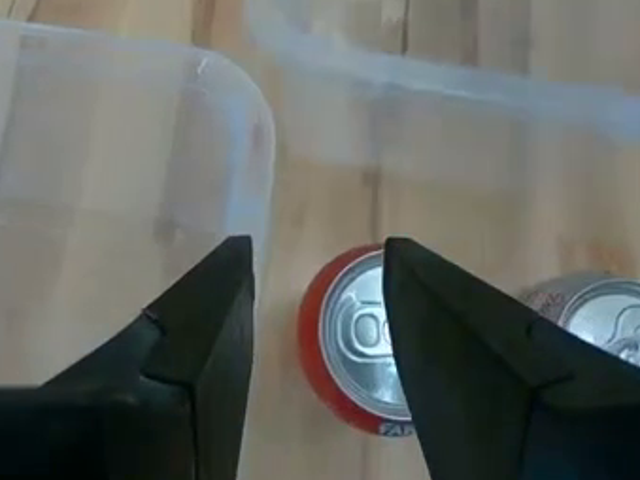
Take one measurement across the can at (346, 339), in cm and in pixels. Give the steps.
True size ≈ 5.6 cm
Endpoints: (333, 259), (362, 430)
Size in the image = sqrt((362 - 333)^2 + (430 - 259)^2) = 173 px
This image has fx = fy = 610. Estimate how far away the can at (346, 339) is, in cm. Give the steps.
Distance from the camera = focal length * true size / size in the image = 610 * 5.6 / 173 = 19.7 cm
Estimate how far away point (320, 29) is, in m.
0.38
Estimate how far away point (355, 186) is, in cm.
34.4
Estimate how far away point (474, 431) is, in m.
0.07
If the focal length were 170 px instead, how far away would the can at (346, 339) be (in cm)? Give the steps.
Distance from the camera = focal length * true size / size in the image = 170 * 5.6 / 173 = 5.5 cm
